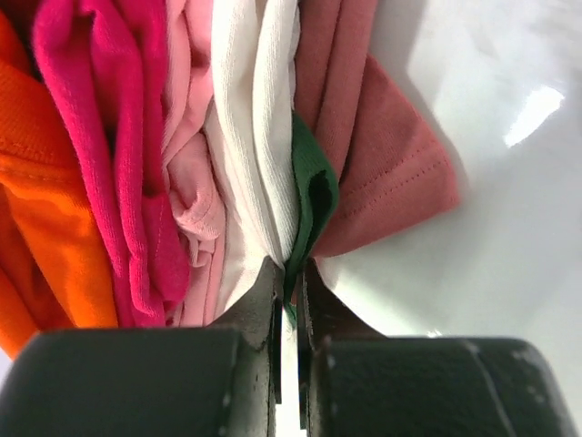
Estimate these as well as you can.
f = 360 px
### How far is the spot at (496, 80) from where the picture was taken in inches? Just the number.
3.5

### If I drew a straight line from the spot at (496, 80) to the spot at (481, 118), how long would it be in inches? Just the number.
0.4

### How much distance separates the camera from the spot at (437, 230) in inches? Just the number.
4.5

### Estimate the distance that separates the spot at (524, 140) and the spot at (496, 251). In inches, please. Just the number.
1.3

